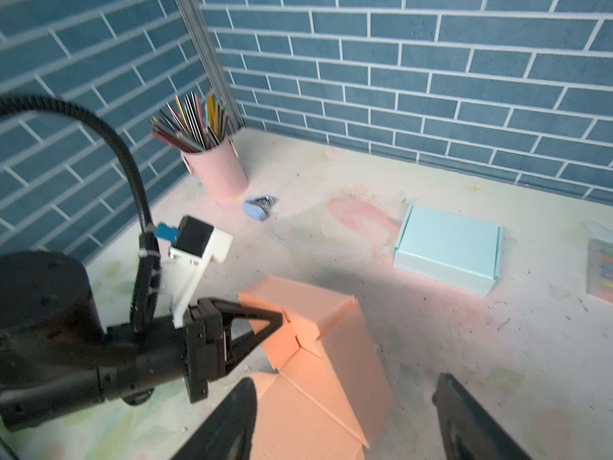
1. Is the separation between the box near x=326, y=358 and the tool tip below 0.18 m?
1) No
2) Yes
2
